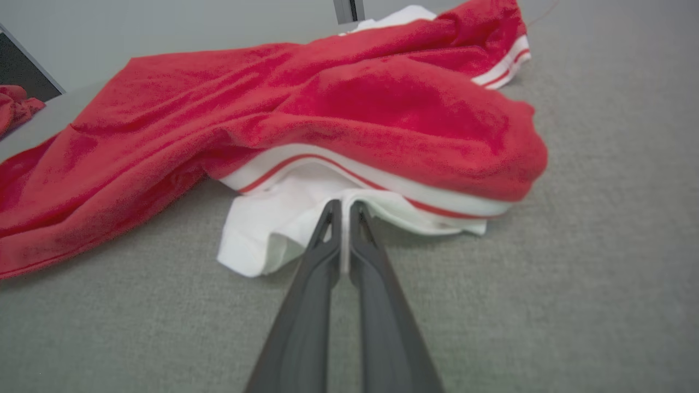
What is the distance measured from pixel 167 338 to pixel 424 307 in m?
0.118

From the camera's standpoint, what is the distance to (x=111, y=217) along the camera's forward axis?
0.144 meters

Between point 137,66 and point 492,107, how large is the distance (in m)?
0.294

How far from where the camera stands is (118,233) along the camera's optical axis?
157 mm

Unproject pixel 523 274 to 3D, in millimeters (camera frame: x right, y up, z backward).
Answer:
(72, -33, -107)

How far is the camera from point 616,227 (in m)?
0.109

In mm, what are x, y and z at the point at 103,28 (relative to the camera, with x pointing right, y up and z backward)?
(-652, 442, -675)

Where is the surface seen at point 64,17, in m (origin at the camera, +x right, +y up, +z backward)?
(-0.758, 0.472, -0.659)

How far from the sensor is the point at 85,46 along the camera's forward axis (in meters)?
0.719

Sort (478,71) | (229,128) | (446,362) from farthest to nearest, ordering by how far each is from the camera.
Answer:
1. (478,71)
2. (229,128)
3. (446,362)

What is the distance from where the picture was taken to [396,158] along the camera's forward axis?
0.108 metres

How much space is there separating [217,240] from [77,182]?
0.486 ft

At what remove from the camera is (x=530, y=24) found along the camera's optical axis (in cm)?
22.6

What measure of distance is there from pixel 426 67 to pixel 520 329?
0.114 metres

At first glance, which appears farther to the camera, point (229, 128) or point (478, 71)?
point (478, 71)

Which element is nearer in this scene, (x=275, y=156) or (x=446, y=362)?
(x=446, y=362)

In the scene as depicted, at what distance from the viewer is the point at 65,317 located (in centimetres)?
14.0

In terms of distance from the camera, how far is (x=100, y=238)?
0.508 feet

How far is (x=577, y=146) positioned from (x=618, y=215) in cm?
4.2

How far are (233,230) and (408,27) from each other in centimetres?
17.8

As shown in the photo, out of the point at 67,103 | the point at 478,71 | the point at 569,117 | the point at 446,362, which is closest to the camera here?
the point at 446,362

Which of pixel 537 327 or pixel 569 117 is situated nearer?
pixel 537 327

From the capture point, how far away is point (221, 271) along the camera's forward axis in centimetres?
13.5
